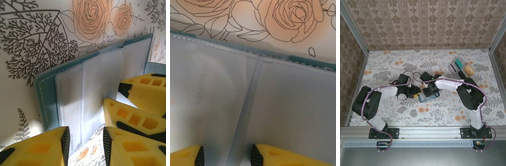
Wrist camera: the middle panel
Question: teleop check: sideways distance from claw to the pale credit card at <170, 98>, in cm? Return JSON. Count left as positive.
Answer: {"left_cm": 3}

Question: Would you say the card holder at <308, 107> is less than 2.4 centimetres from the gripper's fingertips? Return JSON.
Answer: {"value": false}

